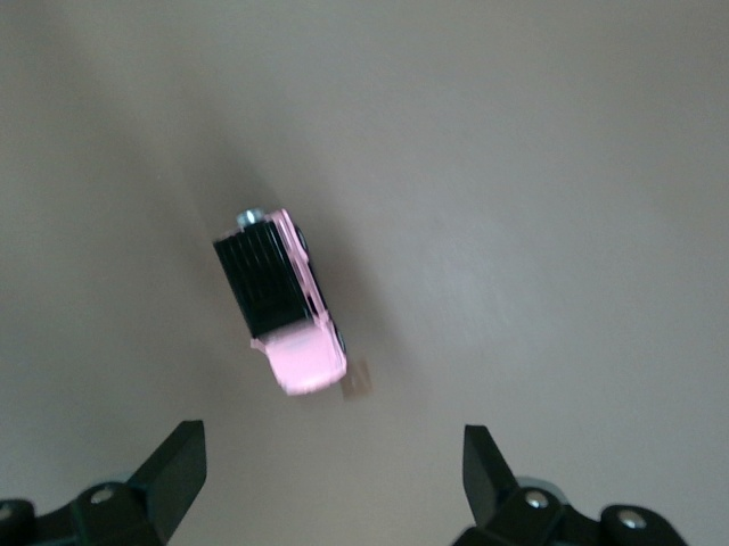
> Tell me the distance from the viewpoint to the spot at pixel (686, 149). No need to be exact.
32cm
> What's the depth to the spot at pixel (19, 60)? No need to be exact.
31cm
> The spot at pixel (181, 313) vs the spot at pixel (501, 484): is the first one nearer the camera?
nope
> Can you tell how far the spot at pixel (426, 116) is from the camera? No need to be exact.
32cm
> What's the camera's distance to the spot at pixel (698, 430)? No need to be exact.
33cm
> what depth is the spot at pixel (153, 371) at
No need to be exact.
33cm
